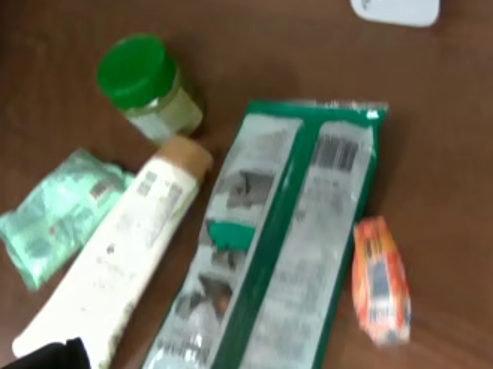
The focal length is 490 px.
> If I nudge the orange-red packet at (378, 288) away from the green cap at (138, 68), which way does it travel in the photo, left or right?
right
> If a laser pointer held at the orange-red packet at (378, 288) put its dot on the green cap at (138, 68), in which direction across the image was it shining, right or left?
left
